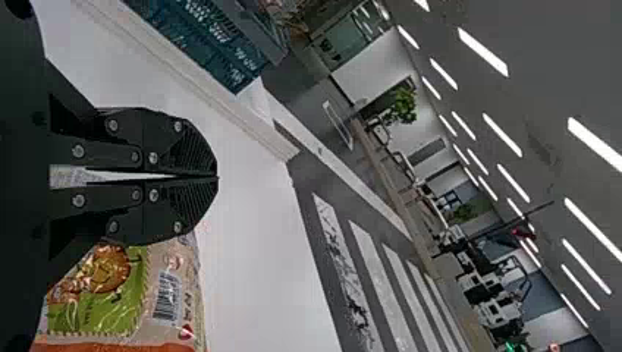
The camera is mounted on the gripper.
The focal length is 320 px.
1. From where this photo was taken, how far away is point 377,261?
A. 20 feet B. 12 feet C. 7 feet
B.
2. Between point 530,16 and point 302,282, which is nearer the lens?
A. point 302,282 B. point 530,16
A.
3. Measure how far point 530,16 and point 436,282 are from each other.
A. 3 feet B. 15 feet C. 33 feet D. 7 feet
B.
